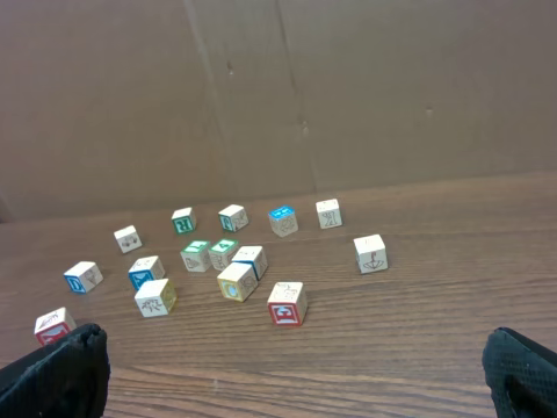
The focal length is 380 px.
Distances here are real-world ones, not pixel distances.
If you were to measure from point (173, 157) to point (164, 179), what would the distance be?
0.187 feet

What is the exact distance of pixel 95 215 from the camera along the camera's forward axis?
0.83m

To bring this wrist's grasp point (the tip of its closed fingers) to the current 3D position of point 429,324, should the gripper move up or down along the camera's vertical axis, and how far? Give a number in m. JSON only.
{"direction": "down", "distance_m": 0.069}

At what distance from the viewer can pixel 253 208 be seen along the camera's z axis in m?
0.66

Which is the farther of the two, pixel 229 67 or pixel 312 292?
pixel 229 67

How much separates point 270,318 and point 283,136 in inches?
13.26

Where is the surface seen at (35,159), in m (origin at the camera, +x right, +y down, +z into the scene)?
(-0.530, -0.108, 0.857)

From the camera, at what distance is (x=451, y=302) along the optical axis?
0.34 m

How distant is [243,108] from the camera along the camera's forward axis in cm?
62.9

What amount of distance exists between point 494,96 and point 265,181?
38.7 cm

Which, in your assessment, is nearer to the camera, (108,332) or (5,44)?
(108,332)

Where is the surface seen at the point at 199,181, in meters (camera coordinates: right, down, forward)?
(-0.149, -0.052, 0.725)

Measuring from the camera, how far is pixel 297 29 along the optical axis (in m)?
0.55

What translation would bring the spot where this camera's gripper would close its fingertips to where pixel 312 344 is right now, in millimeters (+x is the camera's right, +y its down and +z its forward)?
(25, 89, 248)

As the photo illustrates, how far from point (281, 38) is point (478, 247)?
15.78 inches

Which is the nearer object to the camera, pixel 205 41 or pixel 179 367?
pixel 179 367

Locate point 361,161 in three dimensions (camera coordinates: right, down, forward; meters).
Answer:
(0.137, -0.077, 0.609)

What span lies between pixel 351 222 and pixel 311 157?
0.15 metres

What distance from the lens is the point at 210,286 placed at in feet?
1.54

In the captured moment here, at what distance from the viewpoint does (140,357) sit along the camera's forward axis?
1.266 feet

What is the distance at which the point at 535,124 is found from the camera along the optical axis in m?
0.51

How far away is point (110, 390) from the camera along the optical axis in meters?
0.35

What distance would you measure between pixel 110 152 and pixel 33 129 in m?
0.19

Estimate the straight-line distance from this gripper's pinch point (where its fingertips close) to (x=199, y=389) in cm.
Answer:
27.5

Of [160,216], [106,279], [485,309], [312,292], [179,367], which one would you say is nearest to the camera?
[485,309]

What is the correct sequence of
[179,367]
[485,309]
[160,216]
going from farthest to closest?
[160,216] > [179,367] > [485,309]

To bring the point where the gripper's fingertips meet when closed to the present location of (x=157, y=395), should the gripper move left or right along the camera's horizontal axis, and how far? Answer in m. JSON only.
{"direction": "left", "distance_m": 0.112}
